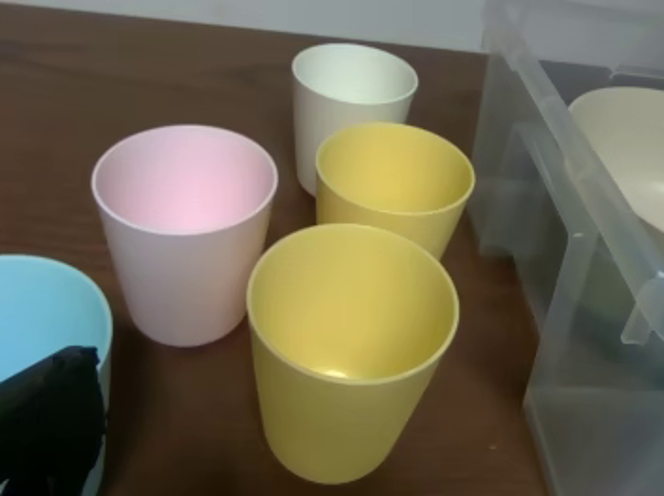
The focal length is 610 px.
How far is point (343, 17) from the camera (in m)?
0.59
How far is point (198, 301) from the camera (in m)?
0.26
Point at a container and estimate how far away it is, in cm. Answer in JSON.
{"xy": [623, 327], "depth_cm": 19.7}
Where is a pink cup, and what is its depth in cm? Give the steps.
Pixel: (183, 179)
Edge pixels: (169, 126), (228, 332)
Span in the image = √((228 − 169)² + (332 − 126)²) = 214 px
True span ≈ 9.9 cm
Distance = focal length × true span ÷ span in the image = 610 × 9.9 ÷ 214 = 28.2 cm
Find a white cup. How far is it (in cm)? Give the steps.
Pixel: (354, 81)
Edge pixels: (294, 120), (405, 116)
Span in the image = √((405 − 294)² + (120 − 116)²) = 111 px
True span ≈ 6.7 cm
Distance = focal length × true span ÷ span in the image = 610 × 6.7 ÷ 111 = 36.8 cm
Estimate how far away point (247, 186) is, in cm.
28.9
